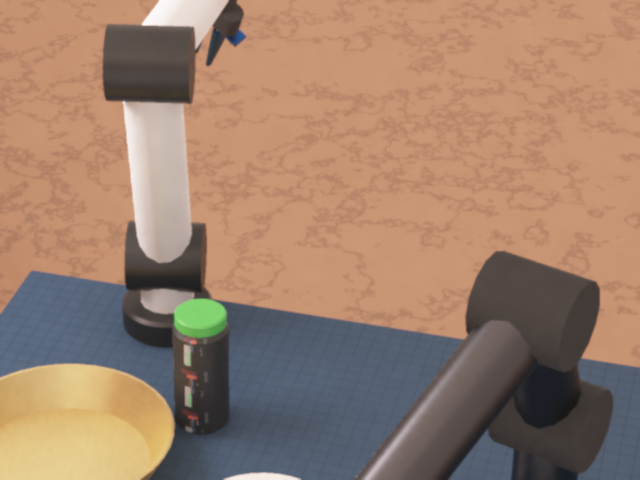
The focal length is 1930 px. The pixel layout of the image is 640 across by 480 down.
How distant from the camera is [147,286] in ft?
7.290

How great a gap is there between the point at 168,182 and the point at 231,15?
45.6 cm

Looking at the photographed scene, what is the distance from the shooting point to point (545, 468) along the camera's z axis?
1842mm

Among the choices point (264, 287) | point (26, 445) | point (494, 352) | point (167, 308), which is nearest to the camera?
point (494, 352)

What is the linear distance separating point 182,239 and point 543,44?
8.264ft

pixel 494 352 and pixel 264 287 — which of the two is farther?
pixel 264 287

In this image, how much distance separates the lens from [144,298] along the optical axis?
2.251 metres

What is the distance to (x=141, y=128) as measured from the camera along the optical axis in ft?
6.670

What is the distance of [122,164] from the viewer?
4046mm

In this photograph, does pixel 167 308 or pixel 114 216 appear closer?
pixel 167 308

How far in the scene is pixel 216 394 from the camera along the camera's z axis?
2.083 m

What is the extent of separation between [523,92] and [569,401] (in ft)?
8.612

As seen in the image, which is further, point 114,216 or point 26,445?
point 114,216

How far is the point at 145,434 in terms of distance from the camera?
209.8 cm

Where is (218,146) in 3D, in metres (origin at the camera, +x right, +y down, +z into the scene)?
(-0.217, -0.200, 4.119)

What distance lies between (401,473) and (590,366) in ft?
2.049

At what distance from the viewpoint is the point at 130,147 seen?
2.074 m

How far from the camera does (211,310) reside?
2.059 meters

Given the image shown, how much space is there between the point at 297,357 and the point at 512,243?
1629 mm

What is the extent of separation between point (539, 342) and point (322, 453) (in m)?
0.478

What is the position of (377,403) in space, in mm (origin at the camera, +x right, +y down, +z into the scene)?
(65, 184, 2167)

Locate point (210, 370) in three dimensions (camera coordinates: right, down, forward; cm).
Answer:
(-11.7, 14.0, 206.2)

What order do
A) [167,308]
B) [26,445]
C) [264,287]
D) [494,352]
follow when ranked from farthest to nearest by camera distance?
[264,287] → [167,308] → [26,445] → [494,352]
